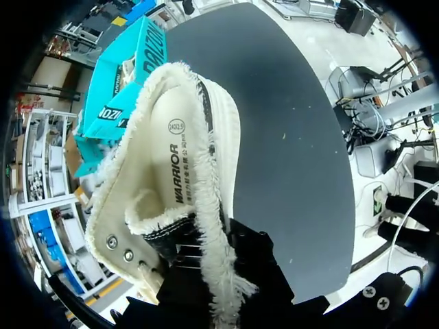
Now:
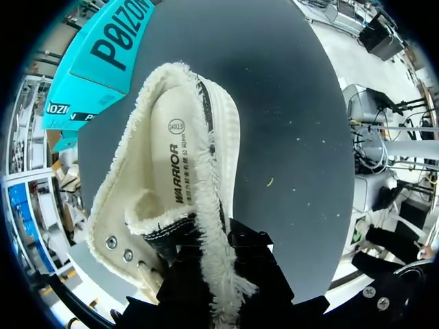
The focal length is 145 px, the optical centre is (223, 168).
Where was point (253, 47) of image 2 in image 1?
[253, 60]
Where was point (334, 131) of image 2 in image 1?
[315, 100]
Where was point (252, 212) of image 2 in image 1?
[277, 158]
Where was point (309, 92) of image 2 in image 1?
[293, 81]
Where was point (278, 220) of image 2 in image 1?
[296, 160]
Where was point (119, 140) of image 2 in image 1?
hidden
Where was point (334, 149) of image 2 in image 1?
[318, 110]
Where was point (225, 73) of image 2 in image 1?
[241, 80]
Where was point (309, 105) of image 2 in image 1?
[295, 89]
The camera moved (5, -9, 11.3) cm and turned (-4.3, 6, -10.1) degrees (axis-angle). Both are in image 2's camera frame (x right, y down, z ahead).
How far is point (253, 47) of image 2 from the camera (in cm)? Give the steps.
In image 1: (253, 60)
Lens distortion: too large to triangulate
Depth by eye ≈ 17.6 cm
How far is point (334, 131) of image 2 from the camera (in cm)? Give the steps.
In image 1: (315, 100)
Lens distortion: too large to triangulate
Depth by eye ≈ 16.8 cm
